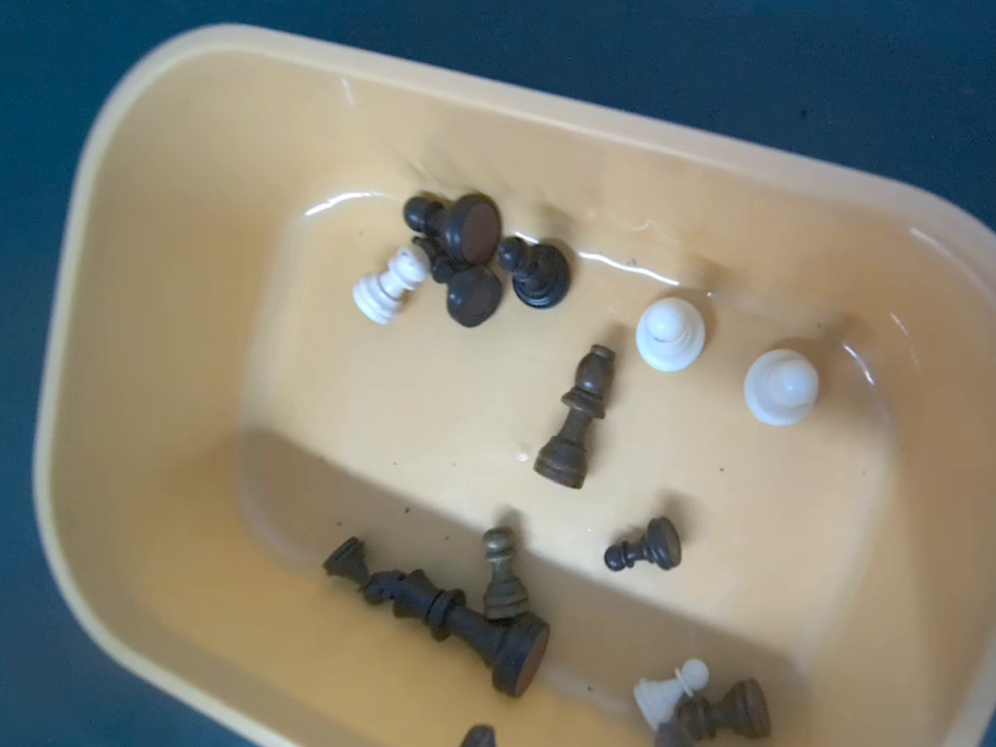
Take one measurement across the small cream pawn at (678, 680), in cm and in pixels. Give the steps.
Physical span ~ 2.5 cm
Edge pixels: (641, 711), (702, 662)
Span in pixels = sqrt((702 - 641)**2 + (711 - 662)**2) = 78 px
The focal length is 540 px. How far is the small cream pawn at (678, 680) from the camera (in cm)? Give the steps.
Distance from the camera = focal length * physical span / span in pixels = 540 * 2.5 / 78 = 17.3 cm
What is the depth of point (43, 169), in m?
0.245
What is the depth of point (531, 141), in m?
0.131
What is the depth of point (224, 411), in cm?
20.1
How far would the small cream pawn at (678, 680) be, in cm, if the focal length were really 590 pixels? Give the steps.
Distance from the camera = focal length * physical span / span in pixels = 590 * 2.5 / 78 = 18.9 cm
